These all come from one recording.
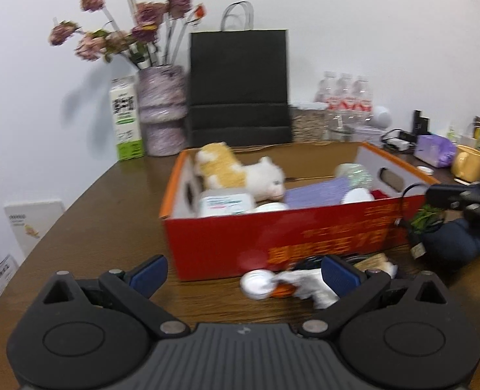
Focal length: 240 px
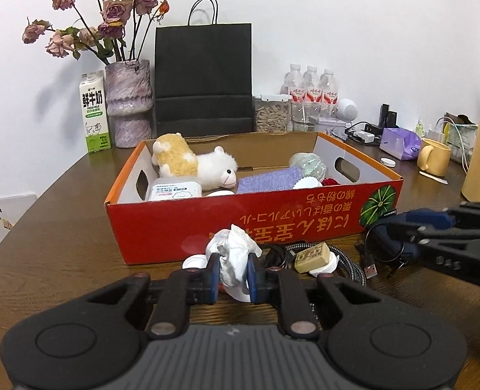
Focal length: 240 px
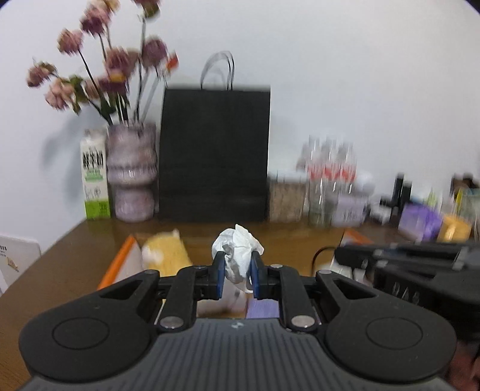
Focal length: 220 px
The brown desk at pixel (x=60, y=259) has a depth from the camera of 0.307m.
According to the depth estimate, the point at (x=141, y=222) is 0.514m from the camera.
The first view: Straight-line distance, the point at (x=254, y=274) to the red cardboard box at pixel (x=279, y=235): 0.043m.
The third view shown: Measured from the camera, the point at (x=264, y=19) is 0.508m away.
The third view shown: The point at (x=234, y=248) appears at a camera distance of 0.139m.
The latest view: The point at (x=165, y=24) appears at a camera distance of 0.481m.
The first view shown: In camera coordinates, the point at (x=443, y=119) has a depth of 0.741m.
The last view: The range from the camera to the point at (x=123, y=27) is 0.460m.
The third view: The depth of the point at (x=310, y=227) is 0.530m.
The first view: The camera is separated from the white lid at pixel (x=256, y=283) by 0.202m.
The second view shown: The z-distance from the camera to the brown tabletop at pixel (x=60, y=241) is 0.241m.
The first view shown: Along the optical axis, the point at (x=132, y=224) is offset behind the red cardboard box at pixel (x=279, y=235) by 0.115m.
